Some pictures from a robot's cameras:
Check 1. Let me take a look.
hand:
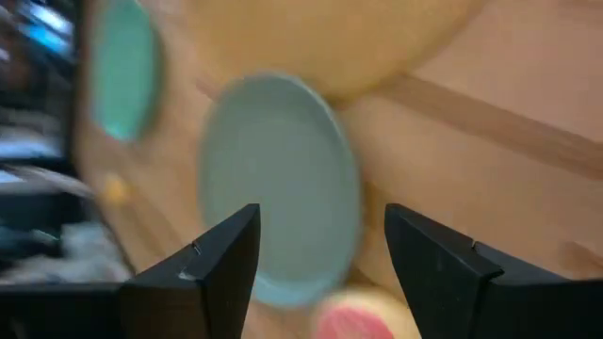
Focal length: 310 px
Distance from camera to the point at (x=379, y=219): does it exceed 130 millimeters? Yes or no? yes
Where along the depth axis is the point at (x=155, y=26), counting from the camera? Looks like 349 millimeters.
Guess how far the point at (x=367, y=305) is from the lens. 200 millimeters.
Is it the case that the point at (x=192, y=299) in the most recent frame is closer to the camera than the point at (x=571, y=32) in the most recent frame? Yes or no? yes
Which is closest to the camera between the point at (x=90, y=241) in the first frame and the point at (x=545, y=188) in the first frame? That would be the point at (x=545, y=188) in the first frame.
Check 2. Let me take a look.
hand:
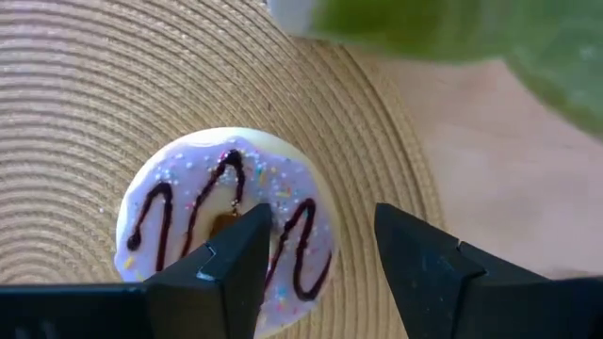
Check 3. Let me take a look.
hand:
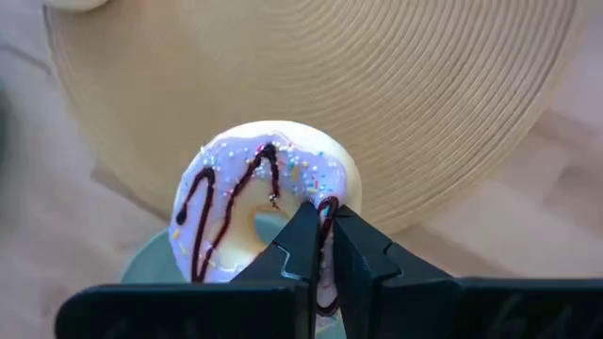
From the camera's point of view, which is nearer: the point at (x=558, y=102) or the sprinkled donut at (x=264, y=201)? It looks like the sprinkled donut at (x=264, y=201) is nearer.
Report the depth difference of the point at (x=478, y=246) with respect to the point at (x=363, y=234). It's 114 millimeters farther away.
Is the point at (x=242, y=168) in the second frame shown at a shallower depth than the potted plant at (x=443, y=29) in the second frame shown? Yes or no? yes
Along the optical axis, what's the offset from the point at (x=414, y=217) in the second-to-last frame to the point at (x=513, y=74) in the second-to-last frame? It's 41 millimeters deeper.
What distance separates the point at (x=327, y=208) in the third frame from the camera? About 99 millimeters.
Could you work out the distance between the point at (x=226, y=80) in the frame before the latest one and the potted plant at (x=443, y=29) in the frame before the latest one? The distance is about 96 millimeters.
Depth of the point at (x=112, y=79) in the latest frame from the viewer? It's roughly 218 millimeters from the lens.
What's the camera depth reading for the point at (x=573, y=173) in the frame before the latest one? Its depth is about 136 millimeters.
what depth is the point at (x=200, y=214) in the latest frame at The depth is 118 millimeters.
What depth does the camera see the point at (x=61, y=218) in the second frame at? About 132 millimeters.
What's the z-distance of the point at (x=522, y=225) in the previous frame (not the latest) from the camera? That's 137 millimeters.
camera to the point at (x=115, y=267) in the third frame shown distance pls It's roughly 230 millimeters from the lens.
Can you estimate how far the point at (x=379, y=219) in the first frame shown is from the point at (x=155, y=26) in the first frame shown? Looks like 329 millimeters.
